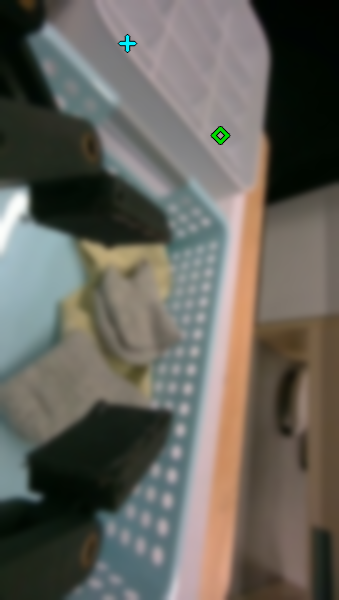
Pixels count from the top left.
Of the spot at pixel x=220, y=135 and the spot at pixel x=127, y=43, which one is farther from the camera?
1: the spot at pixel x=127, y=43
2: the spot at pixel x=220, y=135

2

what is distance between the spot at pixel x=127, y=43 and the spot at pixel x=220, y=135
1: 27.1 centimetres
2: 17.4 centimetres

2

